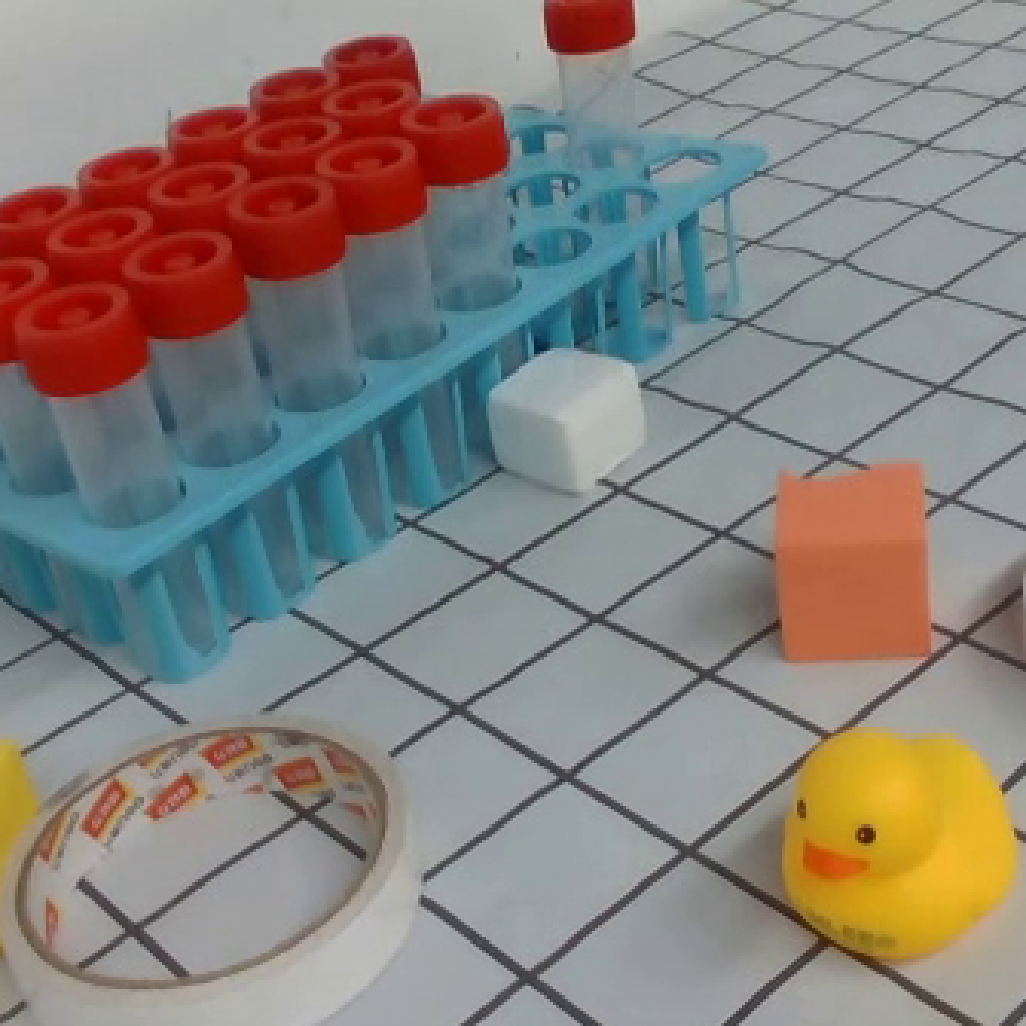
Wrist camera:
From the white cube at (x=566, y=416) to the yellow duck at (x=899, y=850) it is 20 cm.
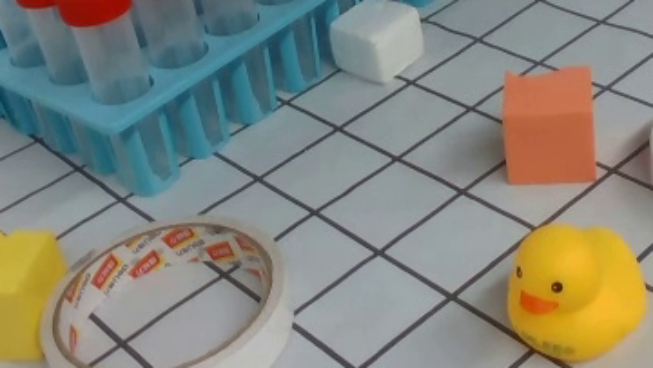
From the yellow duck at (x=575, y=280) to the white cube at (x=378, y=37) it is 20 cm.
